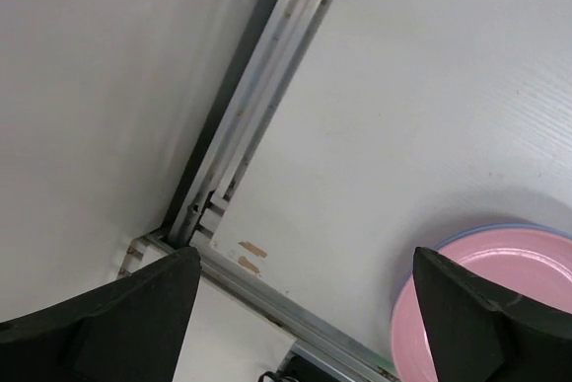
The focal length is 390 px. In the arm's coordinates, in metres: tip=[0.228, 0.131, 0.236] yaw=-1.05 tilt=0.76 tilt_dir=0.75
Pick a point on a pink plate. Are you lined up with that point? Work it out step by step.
Pink plate: at (544, 266)
Where the gripper would land, going straight down: (361, 193)
Error right in the picture ≈ 0.157 m
Error up in the picture ≈ -0.058 m
Picture right, in the arm's axes = (cos(yaw), sin(yaw)) = (cos(-1.05), sin(-1.05)) = (0.498, -0.867)
Picture up, in the arm's axes = (-sin(yaw), cos(yaw)) = (0.867, 0.498)
Move = error right * picture right + error up * picture up = 0.157 * (0.498, -0.867) + (-0.058) * (0.867, 0.498) = (0.028, -0.165) m
New position = tip + move = (0.228, 0.131) + (0.028, -0.165) = (0.256, -0.034) m
Distance to move = sqrt(0.028^2 + (-0.165)^2) = 0.167 m
Lined up (within 0.02 m)? 0.167 >= 0.02, so no
